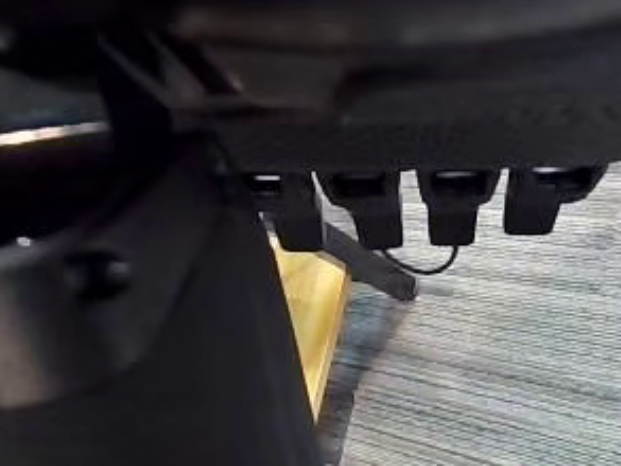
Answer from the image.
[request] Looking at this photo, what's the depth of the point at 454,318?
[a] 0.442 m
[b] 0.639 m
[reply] [b]
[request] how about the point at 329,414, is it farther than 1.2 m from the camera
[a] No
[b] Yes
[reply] [a]
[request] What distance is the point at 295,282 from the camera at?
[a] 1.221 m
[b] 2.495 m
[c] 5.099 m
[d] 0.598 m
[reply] [d]
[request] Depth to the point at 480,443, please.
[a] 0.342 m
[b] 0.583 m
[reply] [b]
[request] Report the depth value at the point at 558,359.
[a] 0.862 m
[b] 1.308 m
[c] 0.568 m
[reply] [c]
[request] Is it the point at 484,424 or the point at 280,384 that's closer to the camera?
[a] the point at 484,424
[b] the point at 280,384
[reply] [b]
